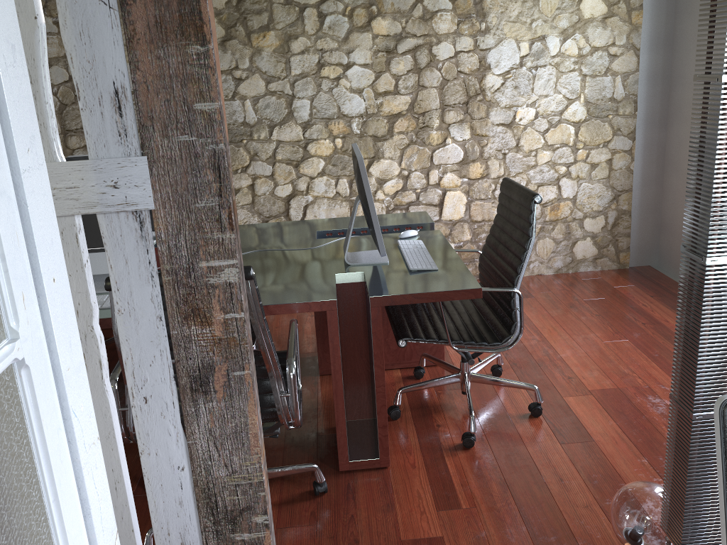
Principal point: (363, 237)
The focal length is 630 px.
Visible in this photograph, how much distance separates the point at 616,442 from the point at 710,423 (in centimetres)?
115

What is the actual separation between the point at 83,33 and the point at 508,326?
1927 mm

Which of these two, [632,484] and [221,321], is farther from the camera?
[632,484]

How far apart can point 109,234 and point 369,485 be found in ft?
4.96

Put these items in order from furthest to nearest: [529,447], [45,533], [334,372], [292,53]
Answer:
[292,53] > [529,447] > [334,372] > [45,533]

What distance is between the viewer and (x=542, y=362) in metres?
3.29

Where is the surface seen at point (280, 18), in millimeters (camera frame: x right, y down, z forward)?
(-530, -1405, 4026)

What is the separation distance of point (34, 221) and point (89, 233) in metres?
1.60

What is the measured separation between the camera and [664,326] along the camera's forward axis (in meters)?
3.63

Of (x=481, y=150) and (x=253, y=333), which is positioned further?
(x=481, y=150)

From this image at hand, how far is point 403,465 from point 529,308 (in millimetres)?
1795

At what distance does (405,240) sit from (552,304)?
1541 mm

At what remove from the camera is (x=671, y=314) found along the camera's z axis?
378 centimetres

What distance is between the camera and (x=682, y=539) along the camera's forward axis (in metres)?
1.61

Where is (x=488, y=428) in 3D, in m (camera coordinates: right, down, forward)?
(0.54, 0.83, 2.74)

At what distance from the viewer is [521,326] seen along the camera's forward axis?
100 inches

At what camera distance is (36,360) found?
3.36 ft

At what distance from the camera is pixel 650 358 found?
3.26 meters

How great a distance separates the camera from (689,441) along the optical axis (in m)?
1.54

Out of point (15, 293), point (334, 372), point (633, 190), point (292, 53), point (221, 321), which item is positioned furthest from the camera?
point (633, 190)

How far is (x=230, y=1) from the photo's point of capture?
3.98m

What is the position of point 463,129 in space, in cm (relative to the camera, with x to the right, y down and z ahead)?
(68, -73, 428)

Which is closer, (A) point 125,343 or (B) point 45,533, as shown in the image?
(B) point 45,533
